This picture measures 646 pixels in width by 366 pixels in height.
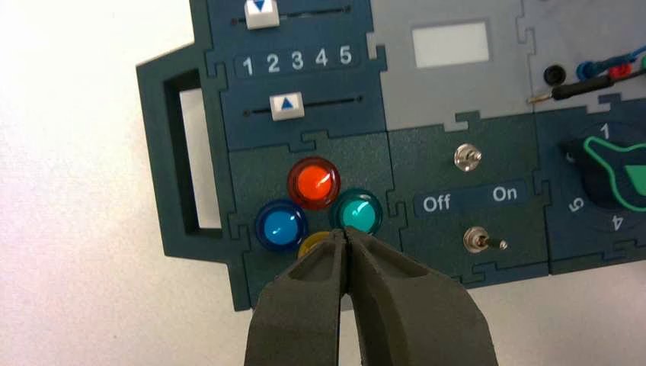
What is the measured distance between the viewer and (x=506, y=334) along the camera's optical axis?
308 mm

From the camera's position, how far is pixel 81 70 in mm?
274

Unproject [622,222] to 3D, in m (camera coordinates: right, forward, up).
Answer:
(0.202, 0.221, -0.025)

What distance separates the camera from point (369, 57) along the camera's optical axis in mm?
205

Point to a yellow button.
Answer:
[312,242]

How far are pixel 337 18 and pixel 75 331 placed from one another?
1.076 feet

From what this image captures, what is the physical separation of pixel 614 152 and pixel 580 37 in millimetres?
79

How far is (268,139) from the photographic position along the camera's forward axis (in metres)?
0.20

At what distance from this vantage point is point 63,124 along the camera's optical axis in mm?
274

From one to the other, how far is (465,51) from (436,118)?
47 mm

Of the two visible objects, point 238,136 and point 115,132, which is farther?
point 115,132

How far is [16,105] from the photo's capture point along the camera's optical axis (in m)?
0.27

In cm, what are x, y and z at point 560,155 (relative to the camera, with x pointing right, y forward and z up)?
(15.7, 21.6, 2.0)

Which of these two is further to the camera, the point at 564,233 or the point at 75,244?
the point at 75,244

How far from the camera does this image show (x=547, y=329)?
311 millimetres

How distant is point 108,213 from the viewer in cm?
27.9

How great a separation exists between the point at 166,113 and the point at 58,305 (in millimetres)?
212

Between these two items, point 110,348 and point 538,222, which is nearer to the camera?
point 538,222
